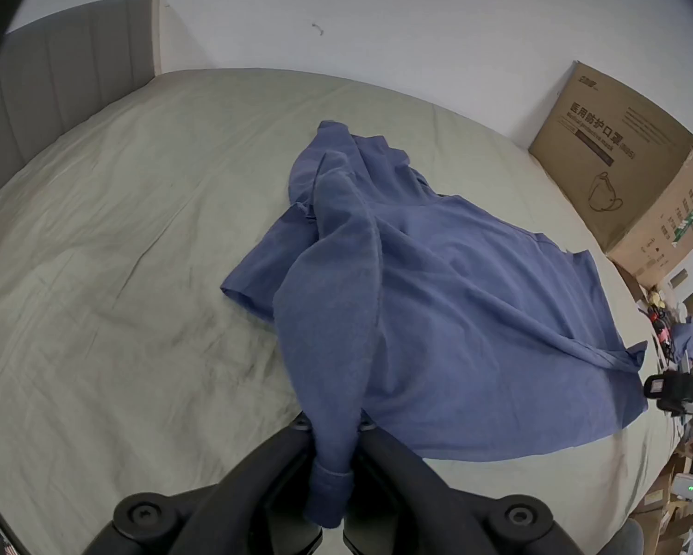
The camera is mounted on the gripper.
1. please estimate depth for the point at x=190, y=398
I'd estimate 13.9 cm.
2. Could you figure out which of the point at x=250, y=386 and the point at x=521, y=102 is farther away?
The point at x=521, y=102, by depth.
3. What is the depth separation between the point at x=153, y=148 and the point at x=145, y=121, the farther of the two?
Estimated 5.4 cm.
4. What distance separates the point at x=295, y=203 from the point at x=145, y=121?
Approximately 41.4 cm.
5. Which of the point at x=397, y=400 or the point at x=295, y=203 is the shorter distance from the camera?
The point at x=397, y=400 is closer.
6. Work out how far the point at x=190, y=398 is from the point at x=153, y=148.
roughly 36.6 cm
